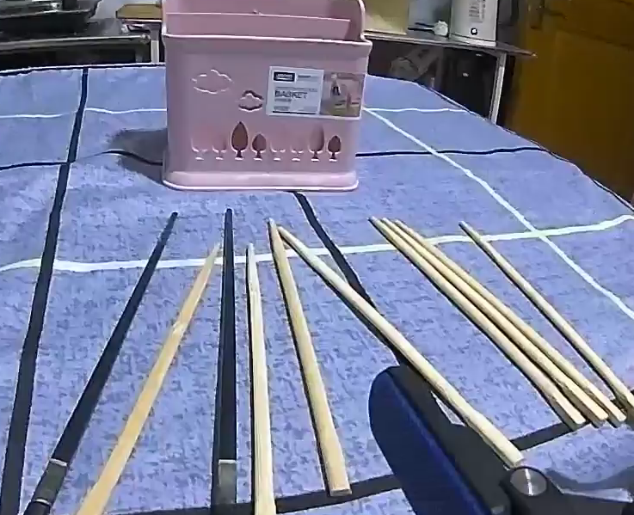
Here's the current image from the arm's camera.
| distance from camera to the surface at x=46, y=206 (inches) | 12.0 |
| foreground pick, the surface at x=388, y=197 vs the surface at x=63, y=121 | surface at x=388, y=197 |
| depth reading for the surface at x=580, y=36 (inches) | 60.8 |
| the surface at x=187, y=162 depth value (inches) | 14.1 |
